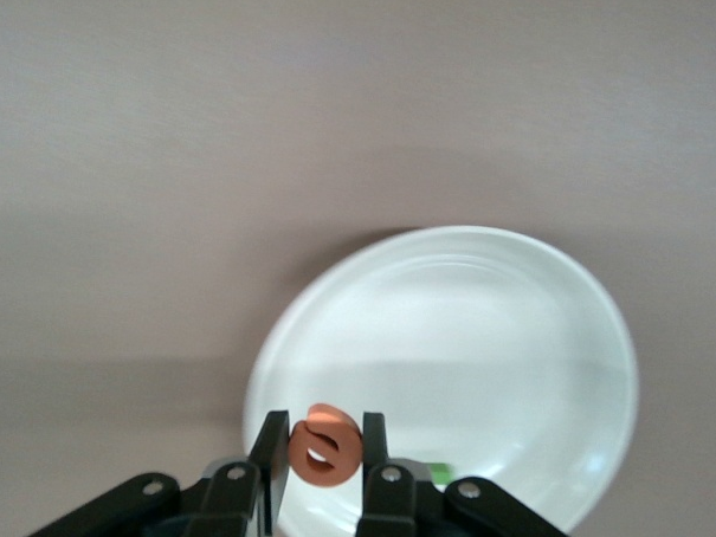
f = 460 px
<question>Which of the beige plate at (486, 343) and the point at (137, 40) is the camera farther from?
A: the beige plate at (486, 343)
B: the point at (137, 40)</question>
<answer>A</answer>
<question>For the log: distance between the beige plate at (486, 343) and the point at (181, 448)?
A: 17.1 centimetres
B: 9.2 centimetres
C: 31.9 centimetres</question>
<answer>A</answer>
<question>What's the camera depth reading for the point at (541, 367)?
A: 99.6 centimetres
B: 49.5 centimetres
C: 24.6 centimetres</question>
<answer>C</answer>
<question>Compute the norm of the vector from the point at (137, 40) to the point at (541, 367).
A: 25.4 centimetres
B: 46.6 centimetres</question>
<answer>A</answer>
<question>Estimate how far from the lens the point at (507, 248) is.
A: 10.9 centimetres
B: 7.7 centimetres
C: 21.7 centimetres
D: 15.3 centimetres</question>
<answer>C</answer>
<question>What is the depth value of the point at (14, 432)?
A: 22.9 centimetres
B: 15.4 centimetres</question>
<answer>A</answer>
<question>What's the depth to the point at (508, 478)?
A: 25.8 centimetres
B: 54.5 centimetres
C: 243.5 centimetres
D: 115.2 centimetres</question>
<answer>A</answer>
<question>What's the z-distance of the point at (397, 374) from the camera?
A: 2.8 centimetres
B: 5.7 centimetres
C: 24.0 centimetres
D: 11.7 centimetres</question>
<answer>C</answer>
